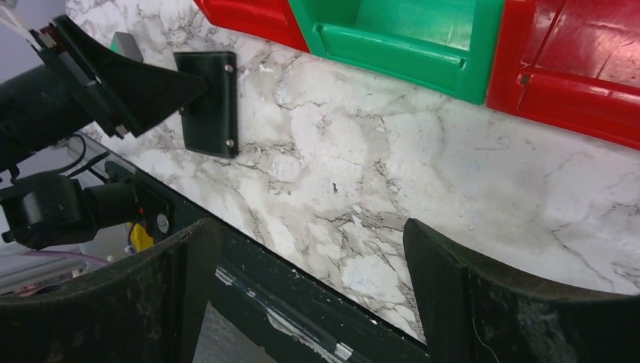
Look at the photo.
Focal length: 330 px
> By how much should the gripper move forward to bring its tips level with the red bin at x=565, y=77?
41 millimeters from the fingertips.
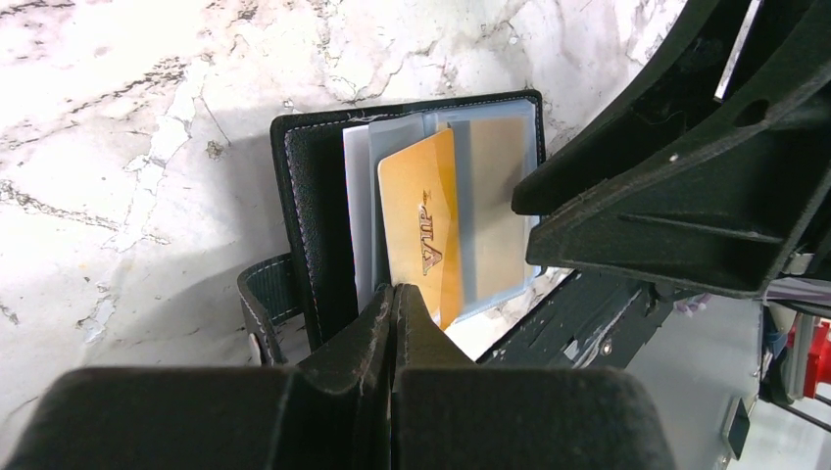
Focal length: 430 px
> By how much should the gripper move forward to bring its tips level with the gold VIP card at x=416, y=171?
35 millimeters from the fingertips.
